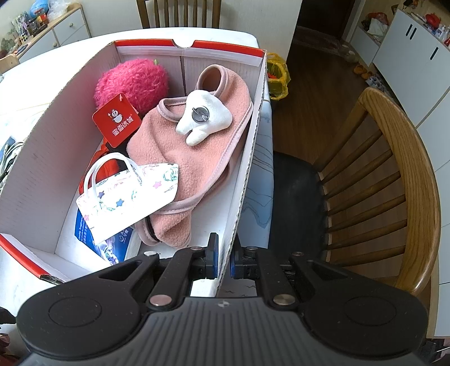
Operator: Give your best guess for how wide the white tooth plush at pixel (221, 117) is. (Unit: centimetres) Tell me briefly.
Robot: It measures about 5.3 cm.
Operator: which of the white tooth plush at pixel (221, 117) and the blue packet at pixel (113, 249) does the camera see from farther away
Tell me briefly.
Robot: The white tooth plush, I'd say.
